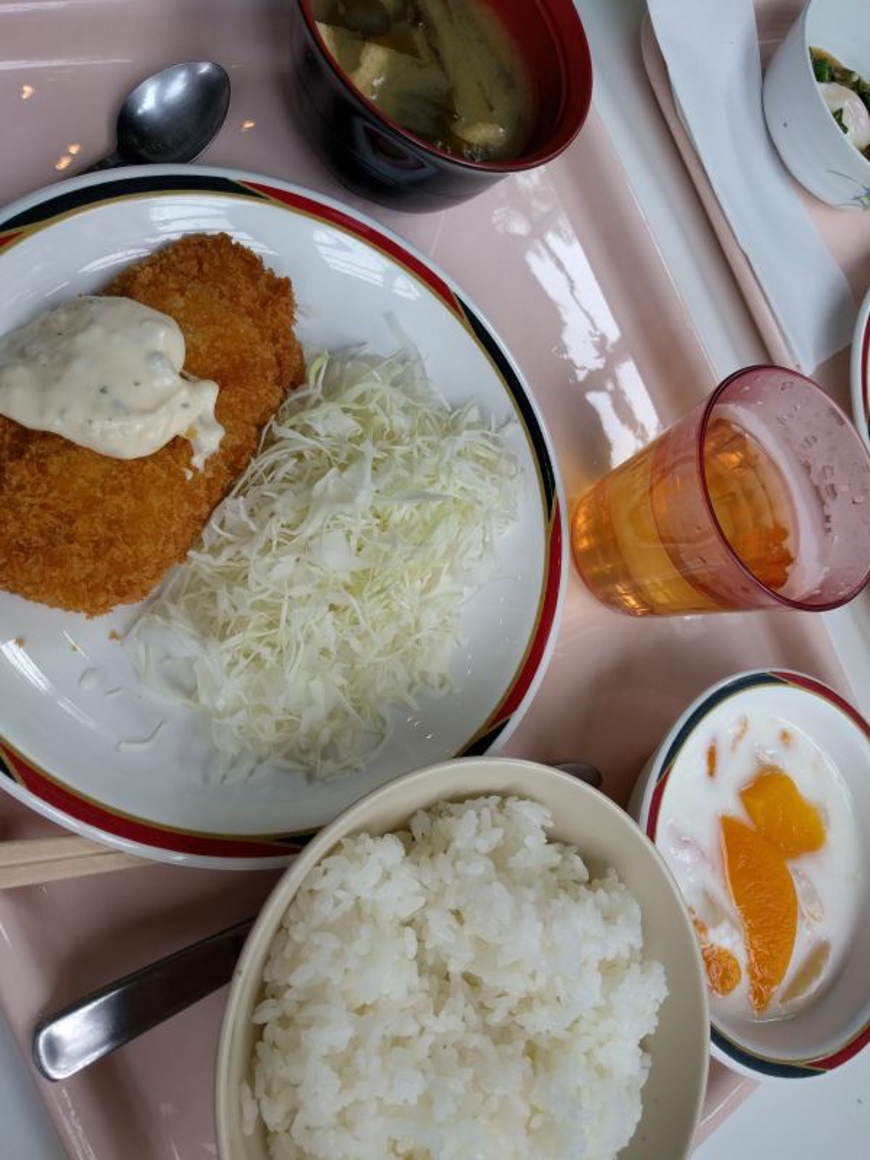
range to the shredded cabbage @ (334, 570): 41.6 centimetres
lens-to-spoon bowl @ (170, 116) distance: 42.1 centimetres
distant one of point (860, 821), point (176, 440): point (860, 821)
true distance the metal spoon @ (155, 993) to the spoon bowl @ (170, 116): 27.6 centimetres
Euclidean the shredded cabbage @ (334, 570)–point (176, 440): 6.5 centimetres
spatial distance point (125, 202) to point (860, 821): 33.1 centimetres
